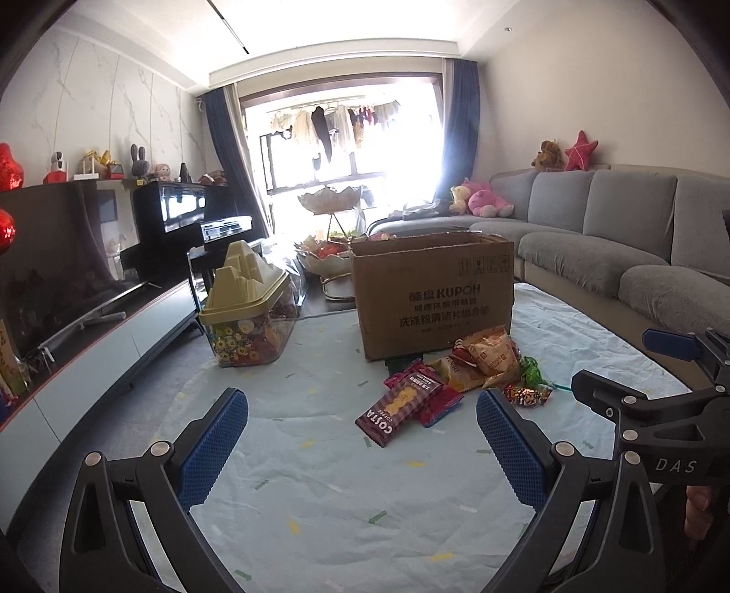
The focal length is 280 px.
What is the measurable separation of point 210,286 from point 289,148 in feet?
8.458

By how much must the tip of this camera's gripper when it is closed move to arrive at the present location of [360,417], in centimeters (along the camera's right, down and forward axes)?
(0.0, 7.9, 15.2)

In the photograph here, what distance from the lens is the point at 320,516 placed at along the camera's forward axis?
178mm

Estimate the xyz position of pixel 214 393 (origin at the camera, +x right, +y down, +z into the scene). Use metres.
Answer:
(-0.212, 0.122, 0.354)

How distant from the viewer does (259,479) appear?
21.6 centimetres

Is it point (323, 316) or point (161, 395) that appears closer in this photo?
point (323, 316)

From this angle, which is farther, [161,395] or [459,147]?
[459,147]

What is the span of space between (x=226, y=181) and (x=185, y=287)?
60.66 inches

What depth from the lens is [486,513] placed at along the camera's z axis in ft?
0.512

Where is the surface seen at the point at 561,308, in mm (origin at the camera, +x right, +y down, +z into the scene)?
(397, -3, 453)

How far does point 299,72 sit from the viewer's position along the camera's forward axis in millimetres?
2164

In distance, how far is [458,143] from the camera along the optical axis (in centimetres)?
248.8

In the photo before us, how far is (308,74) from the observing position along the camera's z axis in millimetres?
2184

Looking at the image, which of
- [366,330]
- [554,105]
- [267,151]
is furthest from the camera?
[267,151]

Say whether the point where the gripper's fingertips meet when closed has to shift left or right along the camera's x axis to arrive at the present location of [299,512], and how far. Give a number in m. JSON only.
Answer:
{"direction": "left", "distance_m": 0.050}

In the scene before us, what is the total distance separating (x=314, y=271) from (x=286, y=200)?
3.832 m

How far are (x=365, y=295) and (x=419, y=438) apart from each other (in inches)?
7.36

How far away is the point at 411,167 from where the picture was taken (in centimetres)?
356.9

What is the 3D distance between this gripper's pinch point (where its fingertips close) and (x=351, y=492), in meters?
0.137

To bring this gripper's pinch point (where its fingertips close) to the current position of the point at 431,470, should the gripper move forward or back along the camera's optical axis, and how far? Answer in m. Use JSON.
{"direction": "forward", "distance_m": 0.079}

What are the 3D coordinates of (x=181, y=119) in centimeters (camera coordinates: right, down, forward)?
(-177.5, -188.4, 187.3)

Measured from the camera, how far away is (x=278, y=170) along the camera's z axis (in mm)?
3834

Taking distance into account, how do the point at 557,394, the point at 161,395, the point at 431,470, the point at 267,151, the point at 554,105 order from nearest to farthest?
1. the point at 431,470
2. the point at 557,394
3. the point at 161,395
4. the point at 554,105
5. the point at 267,151

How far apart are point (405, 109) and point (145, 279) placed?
3572 mm

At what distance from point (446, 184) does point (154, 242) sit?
2707 mm

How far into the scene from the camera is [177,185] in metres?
1.575

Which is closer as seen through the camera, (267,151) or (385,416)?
(385,416)
